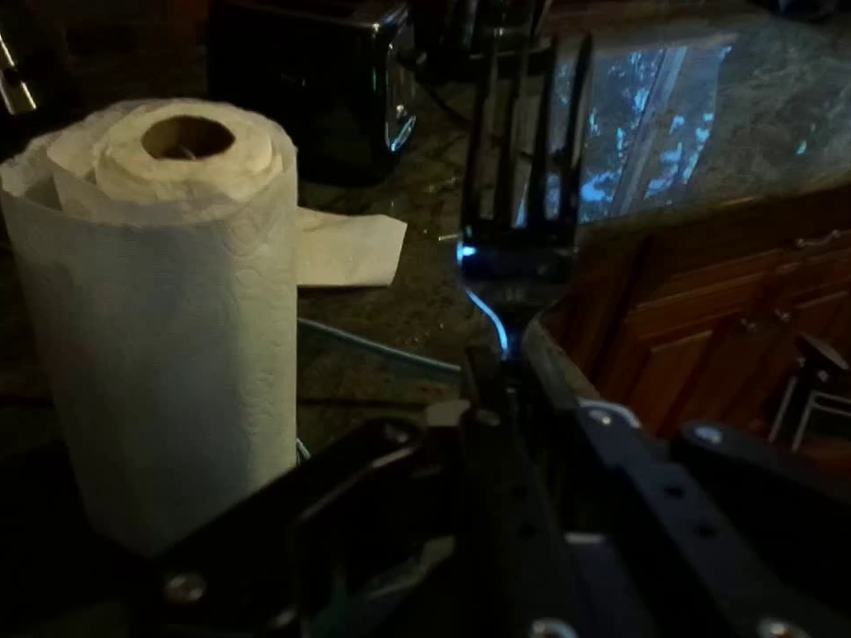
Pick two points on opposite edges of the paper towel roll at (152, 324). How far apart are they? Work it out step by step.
Physical span ≈ 13.2 cm
Edges: (42, 354), (294, 287)
Span in pixels = √((294 − 42)² + (354 − 287)²) = 261 px
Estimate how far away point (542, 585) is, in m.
0.07
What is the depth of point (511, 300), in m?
0.15
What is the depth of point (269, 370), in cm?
36.0
